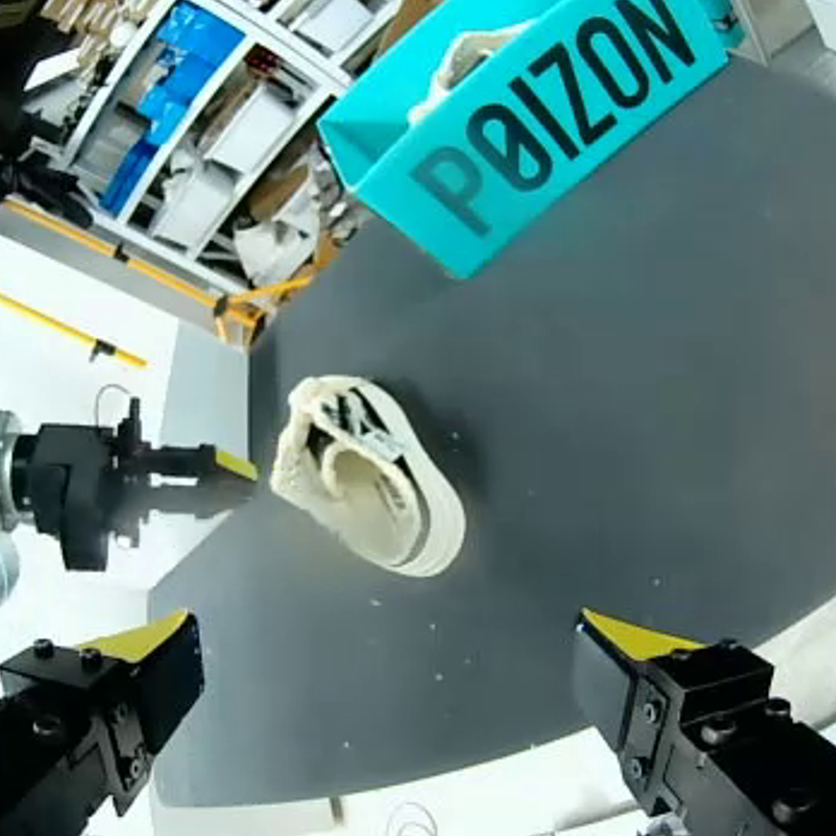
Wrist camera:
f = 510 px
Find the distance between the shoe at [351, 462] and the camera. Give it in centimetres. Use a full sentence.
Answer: The shoe at [351, 462] sits 41.7 cm from the camera.
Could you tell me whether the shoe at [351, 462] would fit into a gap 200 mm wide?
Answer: Yes.
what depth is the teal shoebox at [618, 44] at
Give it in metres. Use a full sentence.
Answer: The estimated depth of the teal shoebox at [618, 44] from the camera is 0.307 m.
